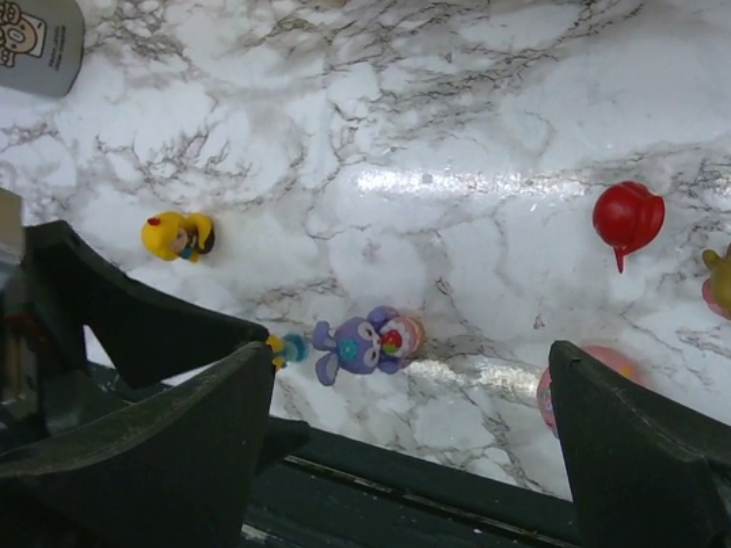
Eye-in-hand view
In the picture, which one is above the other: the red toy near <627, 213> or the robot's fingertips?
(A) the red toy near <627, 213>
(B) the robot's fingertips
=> (A)
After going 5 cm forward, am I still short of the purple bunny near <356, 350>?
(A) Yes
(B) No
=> (A)
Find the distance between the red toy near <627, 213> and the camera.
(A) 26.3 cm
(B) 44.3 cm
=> (A)
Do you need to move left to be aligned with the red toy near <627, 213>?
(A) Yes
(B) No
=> (B)
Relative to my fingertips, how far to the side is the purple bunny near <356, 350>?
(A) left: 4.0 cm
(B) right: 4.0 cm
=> (A)
